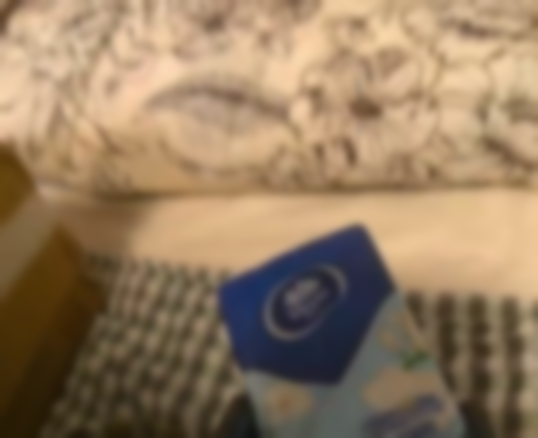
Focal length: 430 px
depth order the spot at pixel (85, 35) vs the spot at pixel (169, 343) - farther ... spot at pixel (85, 35)
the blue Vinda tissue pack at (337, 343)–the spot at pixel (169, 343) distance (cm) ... 19.0
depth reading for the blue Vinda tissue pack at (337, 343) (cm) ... 10.9
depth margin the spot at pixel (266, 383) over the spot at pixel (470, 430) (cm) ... 2.3
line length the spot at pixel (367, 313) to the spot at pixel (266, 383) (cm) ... 3.3
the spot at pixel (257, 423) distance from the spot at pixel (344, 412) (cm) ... 2.3
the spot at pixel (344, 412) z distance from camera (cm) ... 9.7
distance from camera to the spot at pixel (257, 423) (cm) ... 10.3
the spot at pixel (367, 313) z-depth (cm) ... 11.2
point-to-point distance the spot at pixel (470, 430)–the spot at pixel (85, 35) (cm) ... 43.6
